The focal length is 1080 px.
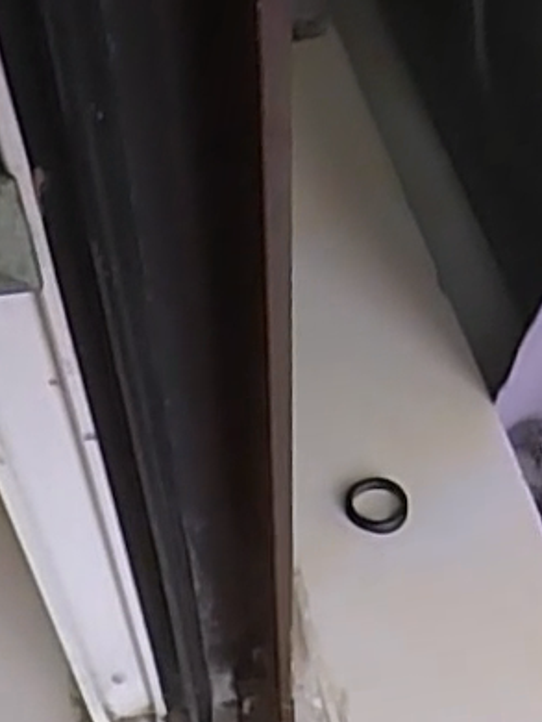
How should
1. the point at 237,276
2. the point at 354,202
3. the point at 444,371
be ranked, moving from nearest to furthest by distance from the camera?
1. the point at 237,276
2. the point at 444,371
3. the point at 354,202

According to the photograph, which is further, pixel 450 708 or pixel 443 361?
pixel 443 361

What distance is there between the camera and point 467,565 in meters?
0.38

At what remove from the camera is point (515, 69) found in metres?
0.56

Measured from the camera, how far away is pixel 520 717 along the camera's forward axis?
37.5 centimetres

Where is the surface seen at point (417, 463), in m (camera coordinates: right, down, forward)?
(0.053, 0.037, 0.388)

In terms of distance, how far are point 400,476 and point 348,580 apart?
0.04 m

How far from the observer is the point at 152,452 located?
210 millimetres

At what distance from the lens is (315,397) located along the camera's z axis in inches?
15.97

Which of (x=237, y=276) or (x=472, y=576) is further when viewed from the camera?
(x=472, y=576)

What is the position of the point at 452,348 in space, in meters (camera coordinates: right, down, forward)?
(0.070, -0.004, 0.423)

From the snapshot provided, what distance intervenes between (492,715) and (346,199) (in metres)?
0.22

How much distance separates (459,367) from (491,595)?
0.09m

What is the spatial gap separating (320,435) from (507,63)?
10.50 inches

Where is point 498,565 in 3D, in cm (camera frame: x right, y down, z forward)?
(8.1, 7.3, 37.7)

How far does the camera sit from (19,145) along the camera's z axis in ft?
0.52

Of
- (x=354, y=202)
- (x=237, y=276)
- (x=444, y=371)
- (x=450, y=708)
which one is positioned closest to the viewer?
(x=237, y=276)

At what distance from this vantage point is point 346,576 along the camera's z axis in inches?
14.62

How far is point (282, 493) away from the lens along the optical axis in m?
0.21

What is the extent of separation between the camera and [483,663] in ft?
1.24

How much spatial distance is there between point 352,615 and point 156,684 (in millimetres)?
98

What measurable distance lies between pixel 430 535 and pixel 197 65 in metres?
0.24

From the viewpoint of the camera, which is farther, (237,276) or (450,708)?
(450,708)
